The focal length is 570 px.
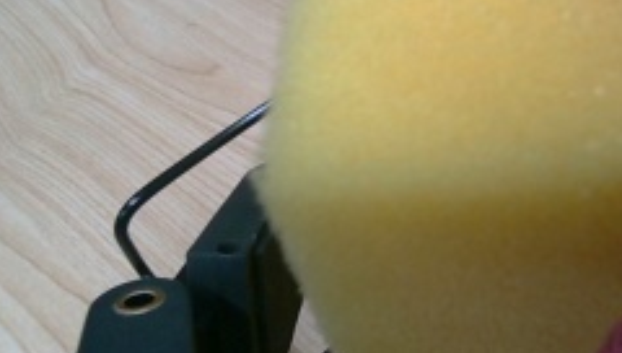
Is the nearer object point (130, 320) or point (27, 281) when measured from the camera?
point (130, 320)

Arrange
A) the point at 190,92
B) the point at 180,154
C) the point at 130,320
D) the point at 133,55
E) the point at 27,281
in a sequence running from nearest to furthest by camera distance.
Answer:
the point at 130,320
the point at 27,281
the point at 180,154
the point at 190,92
the point at 133,55

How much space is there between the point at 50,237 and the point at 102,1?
0.141m

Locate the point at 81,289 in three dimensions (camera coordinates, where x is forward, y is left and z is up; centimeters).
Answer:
(20.5, 7.6, -3.8)

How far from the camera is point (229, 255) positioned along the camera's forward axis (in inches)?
3.08

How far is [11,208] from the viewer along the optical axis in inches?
9.19

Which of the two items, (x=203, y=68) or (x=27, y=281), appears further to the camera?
(x=203, y=68)

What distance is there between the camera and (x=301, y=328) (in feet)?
0.585

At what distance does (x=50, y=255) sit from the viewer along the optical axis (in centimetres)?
21.6

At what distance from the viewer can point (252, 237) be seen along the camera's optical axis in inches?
3.18

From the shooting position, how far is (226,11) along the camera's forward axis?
0.929 feet

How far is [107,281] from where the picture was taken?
20.4cm

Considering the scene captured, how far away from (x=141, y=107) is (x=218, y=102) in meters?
0.034

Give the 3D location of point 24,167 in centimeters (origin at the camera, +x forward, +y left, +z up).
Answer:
(24.6, 11.3, 0.4)

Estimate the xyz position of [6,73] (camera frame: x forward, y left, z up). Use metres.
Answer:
(0.285, 0.138, 0.047)

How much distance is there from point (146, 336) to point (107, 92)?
21.5cm

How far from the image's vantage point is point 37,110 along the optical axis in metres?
0.266

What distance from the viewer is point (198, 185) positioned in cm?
22.1

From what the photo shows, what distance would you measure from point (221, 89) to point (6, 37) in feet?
0.413

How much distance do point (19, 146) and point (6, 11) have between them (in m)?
0.102

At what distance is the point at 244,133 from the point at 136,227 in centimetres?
5.3

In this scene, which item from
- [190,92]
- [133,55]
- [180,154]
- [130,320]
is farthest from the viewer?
[133,55]

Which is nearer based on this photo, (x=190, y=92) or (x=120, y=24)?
(x=190, y=92)
